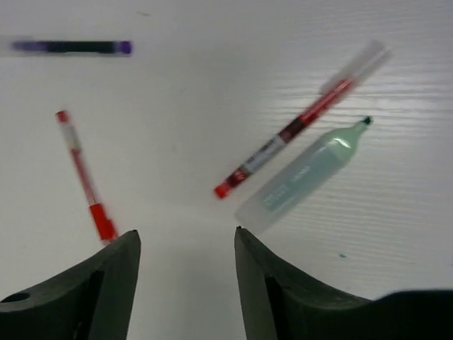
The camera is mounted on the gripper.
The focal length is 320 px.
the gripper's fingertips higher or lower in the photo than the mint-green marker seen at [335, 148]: lower
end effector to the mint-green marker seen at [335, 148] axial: 73 millimeters
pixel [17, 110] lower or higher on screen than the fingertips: higher
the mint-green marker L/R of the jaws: right
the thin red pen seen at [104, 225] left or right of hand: left
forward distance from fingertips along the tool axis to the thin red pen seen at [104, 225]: 65 millimeters
